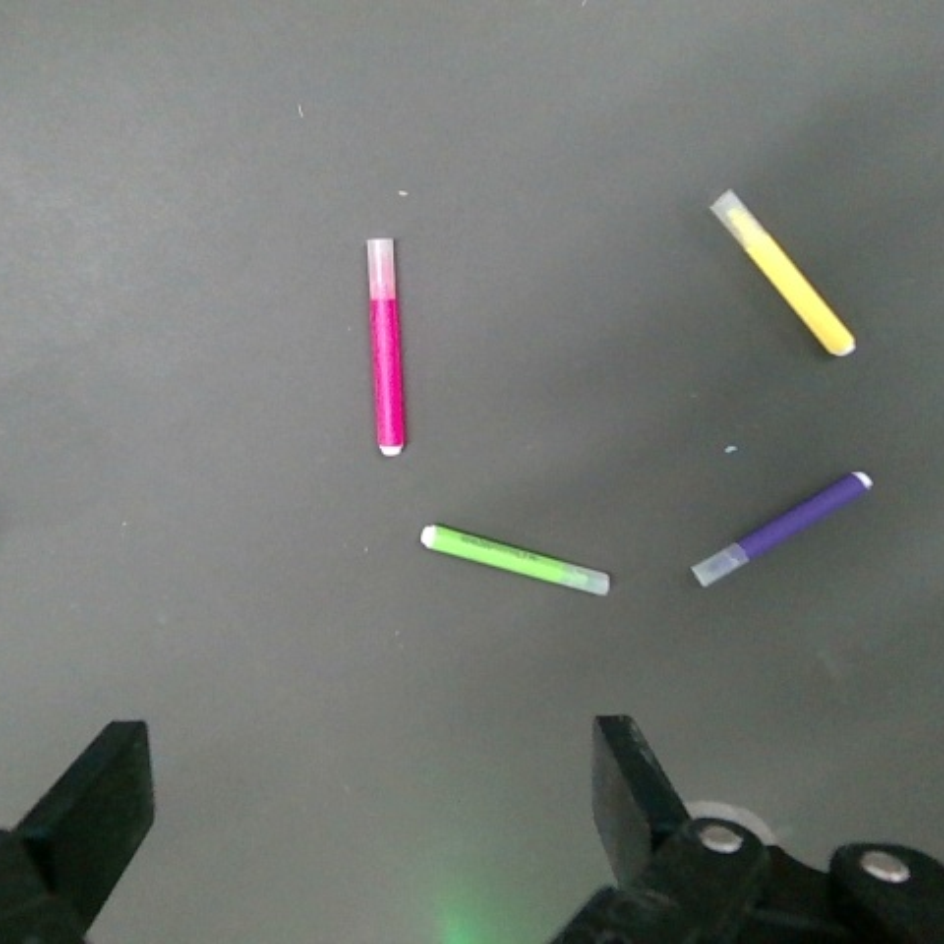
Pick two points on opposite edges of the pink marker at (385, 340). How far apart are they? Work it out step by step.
True size ≈ 13.2 cm
Opposite edges: (379, 238), (392, 454)
Apparent size = √((392 − 379)² + (454 − 238)²) = 216 px
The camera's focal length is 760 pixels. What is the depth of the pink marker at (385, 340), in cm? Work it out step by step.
Depth = focal length × true size / apparent size = 760 × 13.2 / 216 = 46.4 cm
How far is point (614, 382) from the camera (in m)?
0.493
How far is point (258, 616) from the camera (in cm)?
52.3
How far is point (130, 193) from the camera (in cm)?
44.6
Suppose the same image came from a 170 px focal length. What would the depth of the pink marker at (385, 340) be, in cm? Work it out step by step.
Depth = focal length × true size / apparent size = 170 × 13.2 / 216 = 10.4 cm
